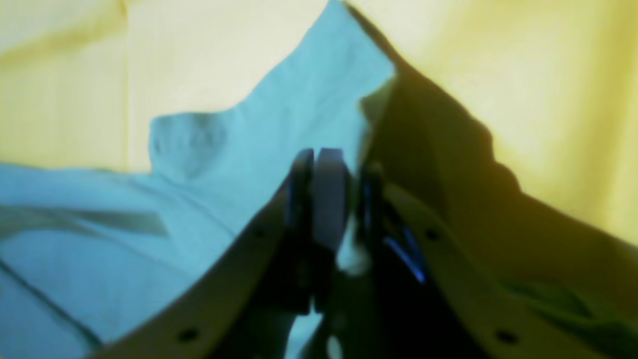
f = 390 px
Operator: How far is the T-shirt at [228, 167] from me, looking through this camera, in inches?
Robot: 7.1 inches
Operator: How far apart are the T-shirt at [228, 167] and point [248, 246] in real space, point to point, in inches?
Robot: 4.2 inches
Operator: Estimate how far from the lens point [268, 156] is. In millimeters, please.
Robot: 168 millimeters
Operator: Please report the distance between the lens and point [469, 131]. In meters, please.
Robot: 0.133 meters
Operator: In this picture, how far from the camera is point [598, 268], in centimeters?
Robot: 11.2 centimeters
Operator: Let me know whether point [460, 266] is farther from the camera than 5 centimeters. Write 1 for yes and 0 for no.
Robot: 1
